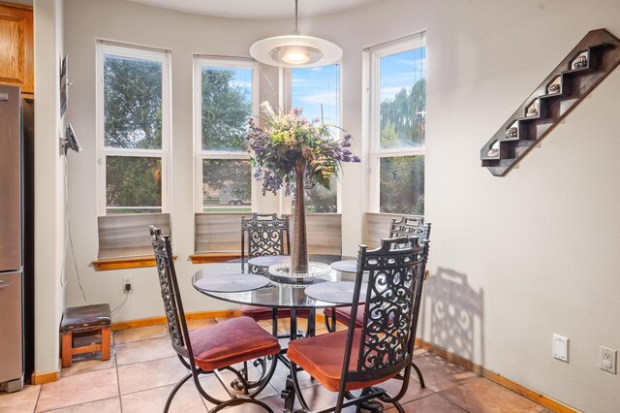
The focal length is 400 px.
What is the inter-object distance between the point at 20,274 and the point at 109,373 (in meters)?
0.89

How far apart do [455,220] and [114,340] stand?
2933mm

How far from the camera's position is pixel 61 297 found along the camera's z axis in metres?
3.04

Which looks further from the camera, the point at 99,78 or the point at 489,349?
the point at 99,78

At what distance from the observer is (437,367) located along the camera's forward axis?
2857 millimetres

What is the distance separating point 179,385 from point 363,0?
10.9ft

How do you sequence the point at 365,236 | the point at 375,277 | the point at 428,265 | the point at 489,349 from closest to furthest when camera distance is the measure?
the point at 375,277 → the point at 489,349 → the point at 428,265 → the point at 365,236

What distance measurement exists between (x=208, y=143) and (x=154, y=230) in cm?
212

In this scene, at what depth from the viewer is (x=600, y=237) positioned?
2.09m

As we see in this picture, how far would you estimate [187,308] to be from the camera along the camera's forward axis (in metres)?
3.88

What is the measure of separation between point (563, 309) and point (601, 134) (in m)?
0.98

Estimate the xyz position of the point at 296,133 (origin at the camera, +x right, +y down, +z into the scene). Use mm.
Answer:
(-77, -432, 2355)

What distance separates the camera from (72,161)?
338cm

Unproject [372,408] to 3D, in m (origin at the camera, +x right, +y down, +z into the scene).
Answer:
(0.35, 1.12, 2.21)

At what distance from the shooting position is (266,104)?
2.30 meters

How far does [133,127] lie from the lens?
370cm

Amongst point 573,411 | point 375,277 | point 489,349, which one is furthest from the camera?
point 489,349

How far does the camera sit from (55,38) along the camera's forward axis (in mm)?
2578

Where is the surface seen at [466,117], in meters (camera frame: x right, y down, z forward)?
(1.11, -0.63, 2.83)

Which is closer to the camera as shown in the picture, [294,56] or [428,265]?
[294,56]

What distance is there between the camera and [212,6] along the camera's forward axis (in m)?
3.62

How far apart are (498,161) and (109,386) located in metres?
2.92

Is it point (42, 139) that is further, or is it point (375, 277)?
point (42, 139)
